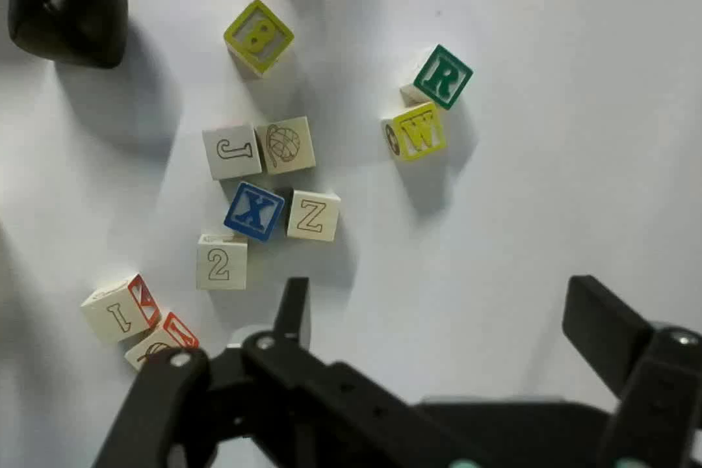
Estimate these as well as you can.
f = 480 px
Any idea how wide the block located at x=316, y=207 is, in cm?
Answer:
Looks like 3.1 cm.
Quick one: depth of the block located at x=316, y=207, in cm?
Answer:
Its depth is about 29.8 cm.
